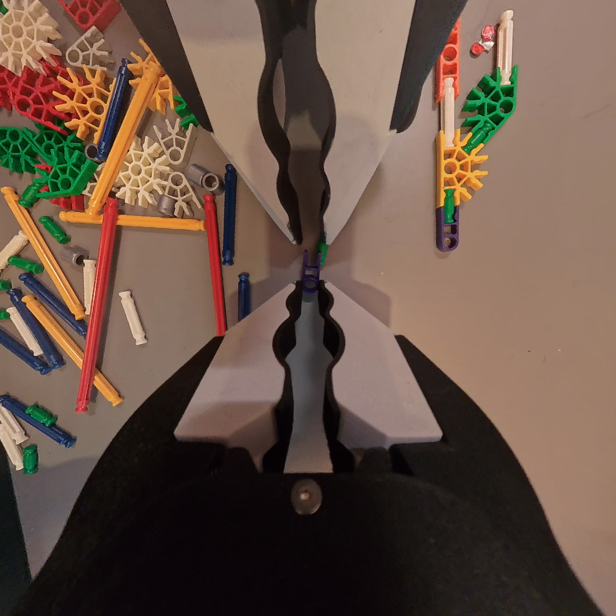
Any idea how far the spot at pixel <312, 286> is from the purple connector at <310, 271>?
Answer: Roughly 0.008 meters.
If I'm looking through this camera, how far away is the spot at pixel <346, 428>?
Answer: Estimated at 0.070 meters.
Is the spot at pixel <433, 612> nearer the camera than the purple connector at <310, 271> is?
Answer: Yes
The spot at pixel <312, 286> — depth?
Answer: About 0.149 meters.
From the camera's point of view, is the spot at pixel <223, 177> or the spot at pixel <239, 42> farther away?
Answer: Looks like the spot at pixel <223, 177>.
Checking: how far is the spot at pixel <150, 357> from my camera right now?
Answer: I'd say 0.171 meters.
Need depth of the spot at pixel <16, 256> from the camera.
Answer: About 0.168 meters from the camera.
